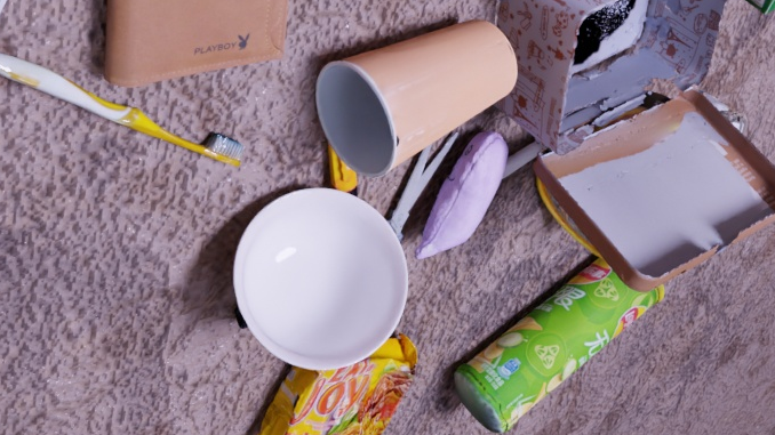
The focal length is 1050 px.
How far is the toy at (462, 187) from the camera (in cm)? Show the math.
Opposite edges: (495, 131), (428, 257)
Physical span ≈ 11.0 cm
Apparent span = √((495 − 428)² + (257 − 131)²) = 143 px
Depth = focal length × physical span / apparent span = 1050 × 11.0 / 143 = 80.8 cm
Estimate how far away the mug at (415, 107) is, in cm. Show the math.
Opposite edges: (321, 128), (517, 68)
Physical span ≈ 13.5 cm
Apparent span = √((517 − 321)² + (128 − 68)²) = 205 px
Depth = focal length × physical span / apparent span = 1050 × 13.5 / 205 = 69.1 cm
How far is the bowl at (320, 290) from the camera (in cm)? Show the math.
Opposite edges: (320, 188), (320, 370)
Physical span ≈ 12.4 cm
Apparent span = 370 − 188 = 182 px
Depth = focal length × physical span / apparent span = 1050 × 12.4 / 182 = 71.5 cm
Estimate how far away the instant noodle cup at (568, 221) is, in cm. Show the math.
Opposite edges: (661, 94), (590, 254)
Physical span ≈ 14.9 cm
Apparent span = √((661 − 590)² + (254 − 94)²) = 175 px
Depth = focal length × physical span / apparent span = 1050 × 14.9 / 175 = 89.4 cm
